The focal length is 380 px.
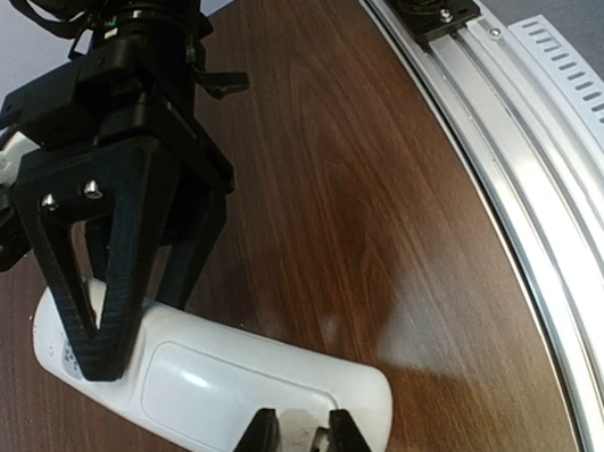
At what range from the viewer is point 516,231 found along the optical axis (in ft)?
0.727

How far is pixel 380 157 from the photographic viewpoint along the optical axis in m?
0.283

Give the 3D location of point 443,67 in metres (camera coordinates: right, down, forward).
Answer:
(0.118, -0.133, 0.287)

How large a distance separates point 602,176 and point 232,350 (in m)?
0.253

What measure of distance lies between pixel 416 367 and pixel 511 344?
6.1 cm

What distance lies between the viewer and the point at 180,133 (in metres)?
0.125

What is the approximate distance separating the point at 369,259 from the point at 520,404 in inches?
5.49

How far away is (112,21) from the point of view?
0.140m

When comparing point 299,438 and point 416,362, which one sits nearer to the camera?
point 299,438

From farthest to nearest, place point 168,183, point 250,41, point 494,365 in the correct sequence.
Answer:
1. point 250,41
2. point 494,365
3. point 168,183

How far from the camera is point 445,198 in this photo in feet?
0.823

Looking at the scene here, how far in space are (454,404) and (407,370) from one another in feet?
0.122

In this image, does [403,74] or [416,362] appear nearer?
[416,362]

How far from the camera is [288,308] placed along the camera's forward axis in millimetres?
272

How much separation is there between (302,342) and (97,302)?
16.6 centimetres

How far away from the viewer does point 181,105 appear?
0.130 m

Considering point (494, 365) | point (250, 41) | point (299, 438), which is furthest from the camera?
point (250, 41)

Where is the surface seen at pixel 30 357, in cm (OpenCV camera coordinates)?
(-35.8, 17.3, 39.7)

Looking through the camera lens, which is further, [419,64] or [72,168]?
[419,64]

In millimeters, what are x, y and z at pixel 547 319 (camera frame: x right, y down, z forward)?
(150, 57, 196)

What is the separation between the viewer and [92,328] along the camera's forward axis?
0.369 ft

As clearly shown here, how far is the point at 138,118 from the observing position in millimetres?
108

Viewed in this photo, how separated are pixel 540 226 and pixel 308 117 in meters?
0.208
